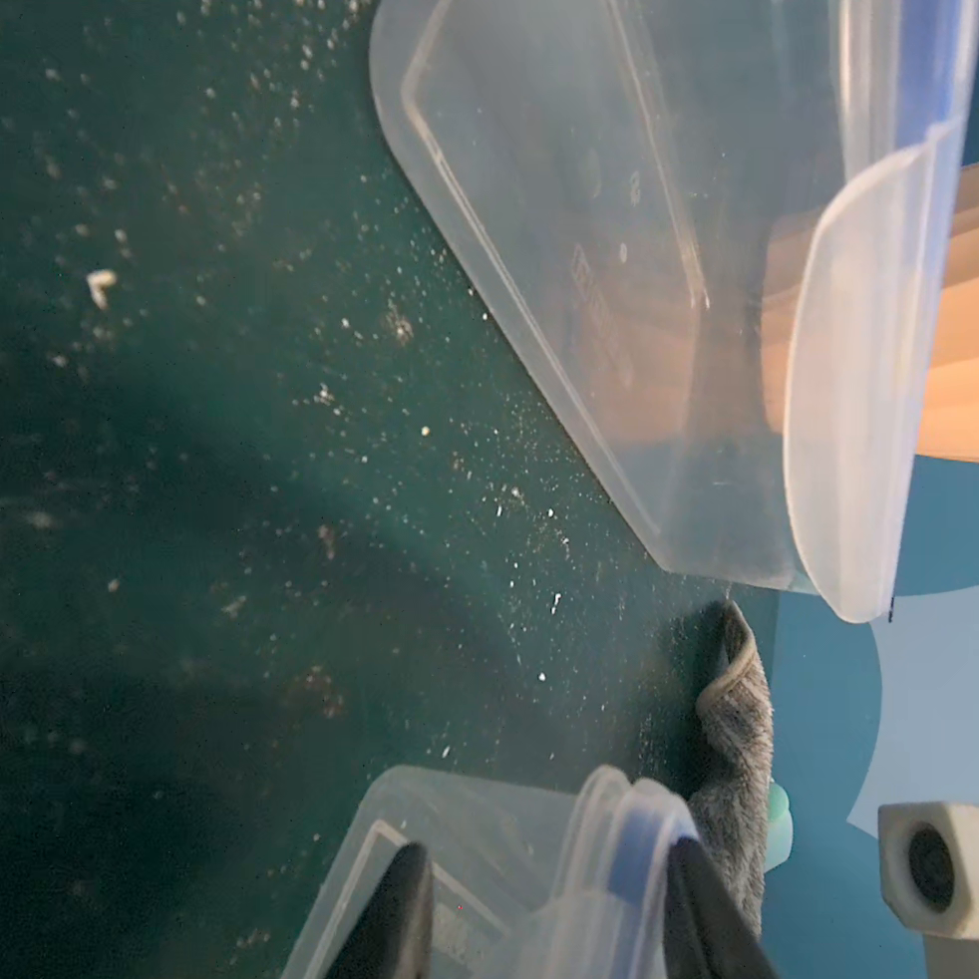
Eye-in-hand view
On which side, left or right, of the fingers is the grey cloth at pixel (x=734, y=705)?
Right.
How far ahead along the tool axis is the grey cloth at pixel (x=734, y=705) from the TCP? In centimeters, please.
18.9 cm.
